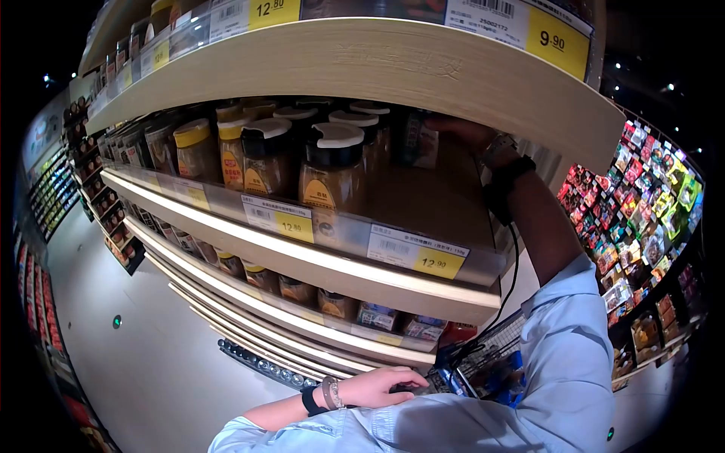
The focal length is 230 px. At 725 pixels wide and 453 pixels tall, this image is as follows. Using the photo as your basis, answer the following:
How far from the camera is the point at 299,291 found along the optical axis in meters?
0.335

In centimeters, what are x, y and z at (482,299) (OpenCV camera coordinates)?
(10.0, 6.4, 17.5)

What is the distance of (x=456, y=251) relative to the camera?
168 mm

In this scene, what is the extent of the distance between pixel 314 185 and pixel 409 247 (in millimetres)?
88

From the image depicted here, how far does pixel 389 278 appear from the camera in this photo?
0.621 feet

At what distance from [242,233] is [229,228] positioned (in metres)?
0.019

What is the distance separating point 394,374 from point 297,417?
0.539 ft

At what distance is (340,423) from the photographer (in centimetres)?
21.2

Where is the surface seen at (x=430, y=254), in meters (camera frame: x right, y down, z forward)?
(0.050, 0.023, 0.178)

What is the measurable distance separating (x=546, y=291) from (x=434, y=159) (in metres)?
0.235

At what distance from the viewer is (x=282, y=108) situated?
228 mm

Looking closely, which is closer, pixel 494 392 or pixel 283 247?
pixel 283 247

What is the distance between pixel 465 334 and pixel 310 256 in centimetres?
92.0

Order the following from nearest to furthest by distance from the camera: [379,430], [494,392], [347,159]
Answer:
[347,159]
[379,430]
[494,392]

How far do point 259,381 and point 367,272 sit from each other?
134.9 centimetres

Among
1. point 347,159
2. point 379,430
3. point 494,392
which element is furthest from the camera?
point 494,392

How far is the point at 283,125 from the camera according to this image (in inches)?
6.90

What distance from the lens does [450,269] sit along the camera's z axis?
0.181 m

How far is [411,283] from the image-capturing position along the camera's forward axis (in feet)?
0.612

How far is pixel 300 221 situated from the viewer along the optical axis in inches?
7.64

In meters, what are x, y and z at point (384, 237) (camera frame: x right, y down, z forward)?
(0.014, 0.010, 0.180)
